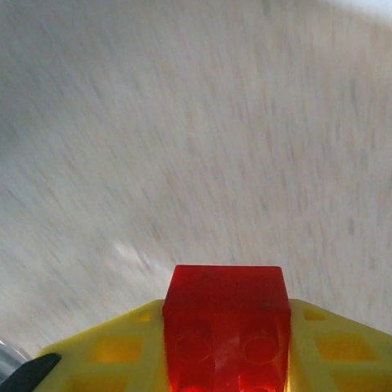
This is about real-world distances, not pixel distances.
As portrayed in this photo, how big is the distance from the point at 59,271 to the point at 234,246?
0.401 ft

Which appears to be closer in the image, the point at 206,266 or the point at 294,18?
the point at 206,266

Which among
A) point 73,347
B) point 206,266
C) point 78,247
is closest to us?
point 73,347

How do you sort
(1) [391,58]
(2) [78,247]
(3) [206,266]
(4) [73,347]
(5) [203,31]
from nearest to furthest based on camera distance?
(4) [73,347]
(3) [206,266]
(1) [391,58]
(5) [203,31]
(2) [78,247]

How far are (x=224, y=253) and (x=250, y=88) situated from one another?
0.325ft

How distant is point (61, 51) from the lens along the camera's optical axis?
218 millimetres

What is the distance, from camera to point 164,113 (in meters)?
0.201

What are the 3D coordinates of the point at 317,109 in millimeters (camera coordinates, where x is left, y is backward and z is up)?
(-69, -177, 49)

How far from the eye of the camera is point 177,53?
0.197 m

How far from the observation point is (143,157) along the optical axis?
0.206 meters

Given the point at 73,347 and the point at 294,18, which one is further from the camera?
the point at 294,18

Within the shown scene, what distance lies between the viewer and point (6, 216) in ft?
0.771

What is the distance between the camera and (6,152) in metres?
0.233

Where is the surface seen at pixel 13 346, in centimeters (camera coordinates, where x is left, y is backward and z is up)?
(13.0, -23.9, -10.8)

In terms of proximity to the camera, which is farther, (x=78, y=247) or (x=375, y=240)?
(x=78, y=247)

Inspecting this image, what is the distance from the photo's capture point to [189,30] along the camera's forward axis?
194mm

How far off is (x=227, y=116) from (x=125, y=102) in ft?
0.217

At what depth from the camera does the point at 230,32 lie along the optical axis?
0.616ft

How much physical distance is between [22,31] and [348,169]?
228 mm

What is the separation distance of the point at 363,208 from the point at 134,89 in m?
0.154

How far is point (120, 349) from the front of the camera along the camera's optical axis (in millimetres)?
73

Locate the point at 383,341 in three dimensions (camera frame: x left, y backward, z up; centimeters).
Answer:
(-3.9, -6.3, -3.0)

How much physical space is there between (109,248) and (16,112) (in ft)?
0.371
